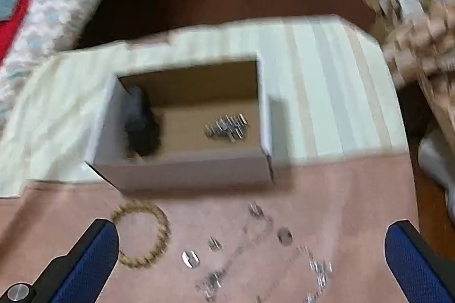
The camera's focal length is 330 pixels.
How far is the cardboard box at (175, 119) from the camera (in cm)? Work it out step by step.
True size: about 13.5 cm
Endpoints: (172, 68), (181, 189)
Apparent size = sqrt((181 - 172)^2 + (189 - 68)^2) = 121 px
Distance = focal length * true size / apparent size = 330 * 13.5 / 121 = 36.8 cm
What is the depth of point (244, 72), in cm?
36.1
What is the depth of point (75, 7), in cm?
62.5
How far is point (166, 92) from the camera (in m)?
0.383
